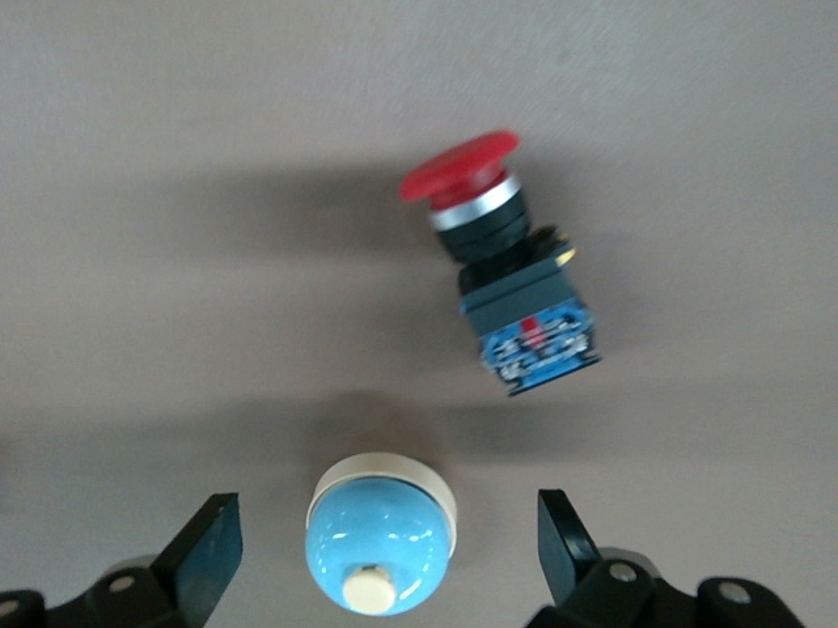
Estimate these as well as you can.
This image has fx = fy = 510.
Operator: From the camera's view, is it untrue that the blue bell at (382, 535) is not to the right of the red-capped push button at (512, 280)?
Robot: No
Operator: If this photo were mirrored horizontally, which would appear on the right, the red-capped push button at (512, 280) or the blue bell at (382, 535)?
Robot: The blue bell
